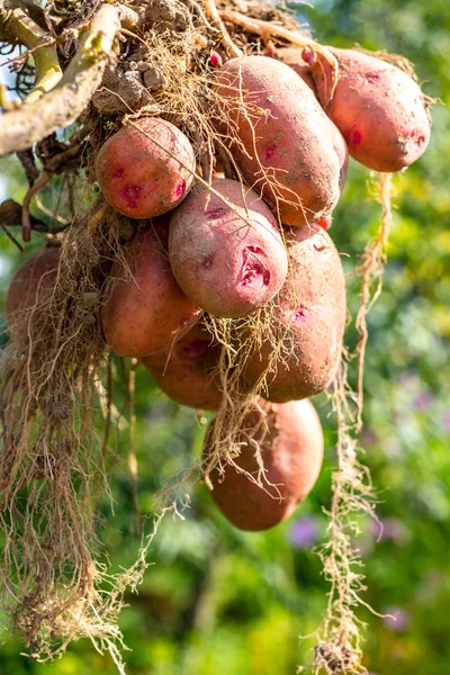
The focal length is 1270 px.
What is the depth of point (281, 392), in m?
0.700
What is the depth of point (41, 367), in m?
0.696
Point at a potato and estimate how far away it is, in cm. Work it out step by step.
Location: (304, 322)
Edge pixels: (288, 398), (324, 232)
Size in pixels = √((324 - 288)² + (398 - 232)²) = 170 px
Physical size ≈ 9.3 cm
Distance = focal length × physical size / size in pixels = 1270 × 9.3 / 170 = 69.5 cm
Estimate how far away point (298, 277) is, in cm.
68.3
